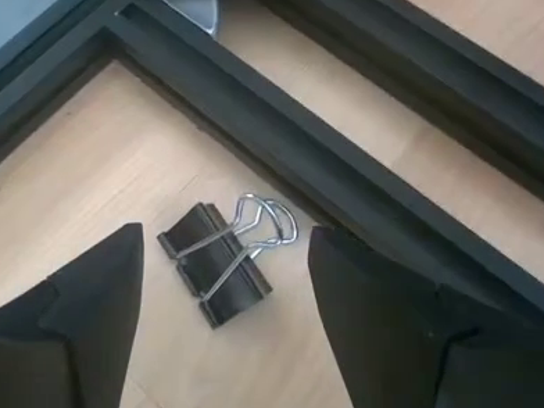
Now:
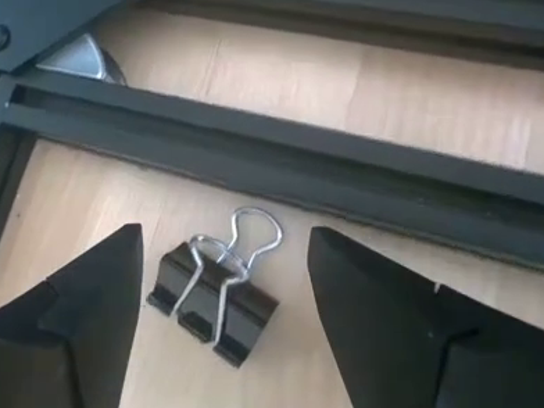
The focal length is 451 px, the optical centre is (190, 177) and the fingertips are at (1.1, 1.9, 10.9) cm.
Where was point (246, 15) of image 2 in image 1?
[343, 51]
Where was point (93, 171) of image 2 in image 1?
[155, 109]
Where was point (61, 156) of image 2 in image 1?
[129, 83]
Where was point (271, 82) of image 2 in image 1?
[340, 113]
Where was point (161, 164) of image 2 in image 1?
[227, 128]
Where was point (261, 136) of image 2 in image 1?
[326, 144]
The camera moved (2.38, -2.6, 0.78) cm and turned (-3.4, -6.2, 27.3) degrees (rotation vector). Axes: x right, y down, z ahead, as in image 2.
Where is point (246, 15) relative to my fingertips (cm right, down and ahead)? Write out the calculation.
Match in image 1: (343, 51)
Lens distortion: small
With the camera's turn undone = (343, 51) rotated by (3.4, 6.2, -27.3) degrees = (315, -54)
Shift in x = 315 - 246 = 69 px
Pixels from centre = 315 - 190 = 125 px
Depth = (focal length × move right - pixels from centre × move ahead) / shift = (451 × 2.38 - 125 × 0.78) / 69 = (1073.38 - 97.5) / 69 = 975.88 / 69 = 14.1 cm
Right of the camera = (x - centre x) × depth / focal length = (246 - 190) × 14.1 / 451 = 1.8 cm
Down from the camera = (y - centre y) × depth / focal length = (15 - 177) × 14.1 / 451 = -5.1 cm
From the fingertips = (right, down, depth) - fingertips = (1.8, -5.1, 14.1) - (1.1, 1.9, 10.9) = (0.7, -7.0, 3.2) cm
Would closing now pinch that exact spot? no
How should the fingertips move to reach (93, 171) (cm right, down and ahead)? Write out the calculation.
Match in image 1: (155, 109)
Lens distortion: small
With the camera's turn undone = (155, 109) rotated by (3.4, 6.2, -27.3) degrees = (168, 95)
Shift in y = 95 - 171 = -76 px
Pixels from centre = 95 - 177 = -82 px
Depth = (focal length × move down - pixels from centre × move ahead) / shift = (451 × (-2.6) - (-82) × 0.78) / (-76) = (-1172.6 - (-63.96)) / (-76) = -1108.64 / (-76) = 14.6 cm
Right of the camera = (x - centre x) × depth / focal length = (93 - 190) × 14.6 / 451 = -3.1 cm
Down from the camera = (y - centre y) × depth / focal length = (171 - 177) × 14.6 / 451 = -0.2 cm
From the fingertips = (right, down, depth) - fingertips = (-3.1, -0.2, 14.6) - (1.1, 1.9, 10.9) = (-4.2, -2.1, 3.7) cm
Would closing now pinch that exact spot? no
